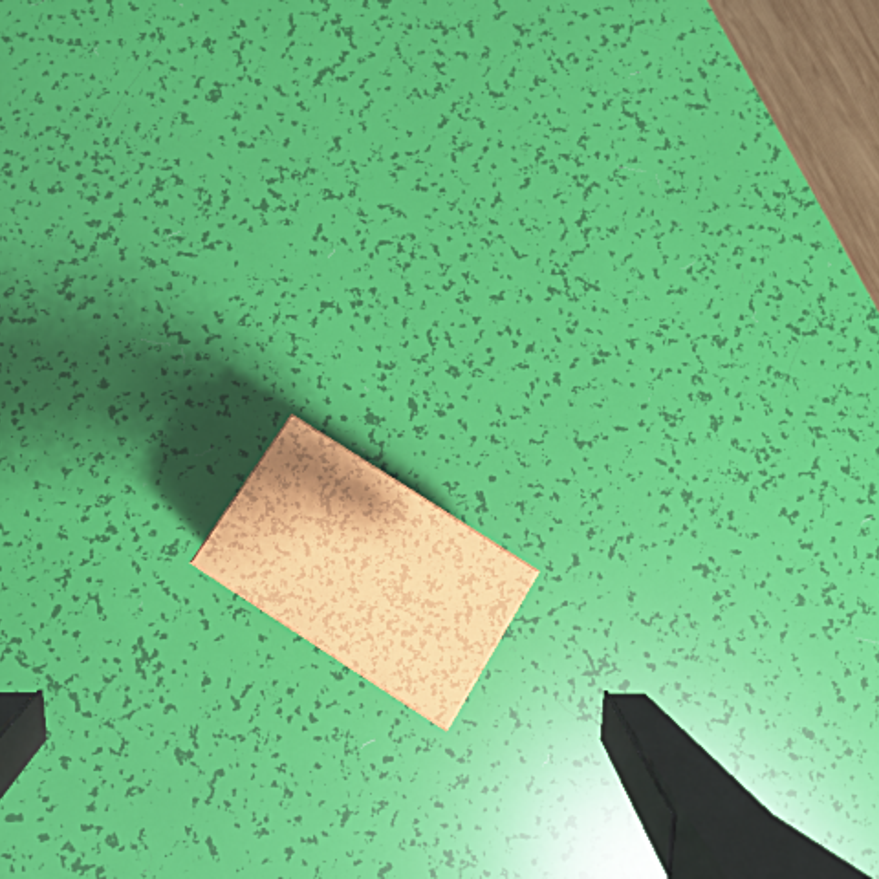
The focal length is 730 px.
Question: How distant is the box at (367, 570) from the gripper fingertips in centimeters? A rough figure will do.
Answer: 7 cm

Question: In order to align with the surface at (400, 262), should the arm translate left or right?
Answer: right

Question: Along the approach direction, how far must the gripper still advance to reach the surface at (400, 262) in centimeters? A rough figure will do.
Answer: 16 cm

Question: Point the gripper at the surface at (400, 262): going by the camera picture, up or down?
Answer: up

